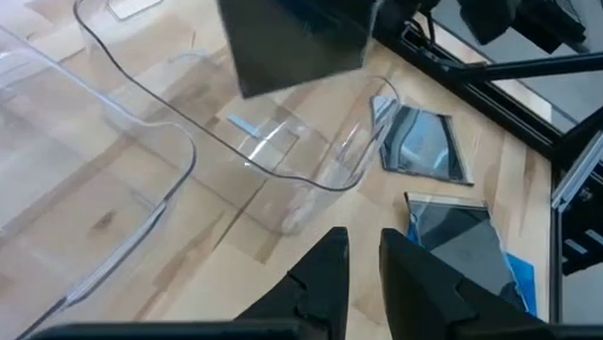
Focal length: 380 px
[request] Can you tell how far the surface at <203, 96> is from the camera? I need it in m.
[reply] ~0.438 m.
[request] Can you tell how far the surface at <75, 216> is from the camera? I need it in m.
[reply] ~0.317 m.
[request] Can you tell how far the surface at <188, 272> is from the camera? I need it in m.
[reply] ~0.324 m.
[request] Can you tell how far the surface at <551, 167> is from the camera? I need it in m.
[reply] ~0.646 m.
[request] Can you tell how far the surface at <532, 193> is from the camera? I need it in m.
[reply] ~0.579 m.
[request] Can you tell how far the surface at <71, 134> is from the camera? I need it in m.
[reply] ~0.355 m.
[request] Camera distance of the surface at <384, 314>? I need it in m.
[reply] ~0.368 m.
